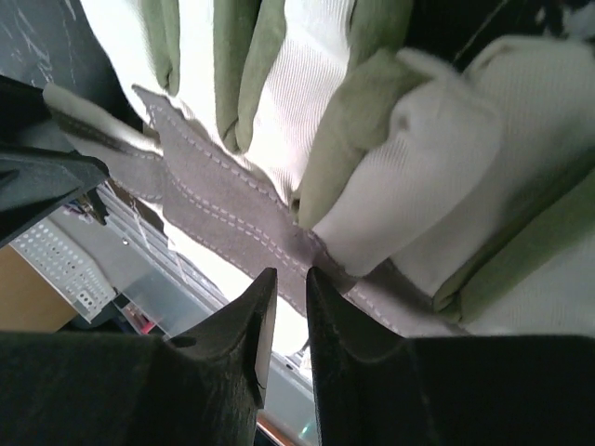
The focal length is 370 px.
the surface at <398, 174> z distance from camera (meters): 0.076
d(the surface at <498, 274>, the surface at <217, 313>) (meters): 0.072
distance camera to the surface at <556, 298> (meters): 0.085
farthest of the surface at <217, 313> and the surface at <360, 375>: surface at <217, 313>
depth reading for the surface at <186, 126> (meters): 0.141
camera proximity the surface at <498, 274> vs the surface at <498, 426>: surface at <498, 426>
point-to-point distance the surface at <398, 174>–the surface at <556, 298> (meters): 0.049
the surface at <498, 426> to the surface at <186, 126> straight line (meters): 0.139
